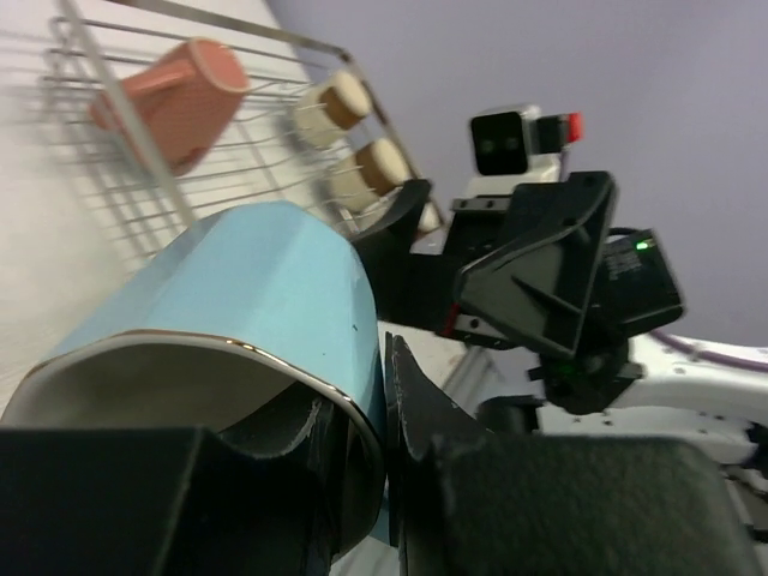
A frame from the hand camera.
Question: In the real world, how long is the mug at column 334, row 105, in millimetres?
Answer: Roughly 109 millimetres.

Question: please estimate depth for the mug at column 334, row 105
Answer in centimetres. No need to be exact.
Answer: Roughly 58 centimetres.

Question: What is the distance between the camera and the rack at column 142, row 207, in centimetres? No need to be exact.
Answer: Roughly 41 centimetres.

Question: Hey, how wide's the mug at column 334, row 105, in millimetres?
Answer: Roughly 69 millimetres.

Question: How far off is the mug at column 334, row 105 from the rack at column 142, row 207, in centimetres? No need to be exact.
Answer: Roughly 28 centimetres.

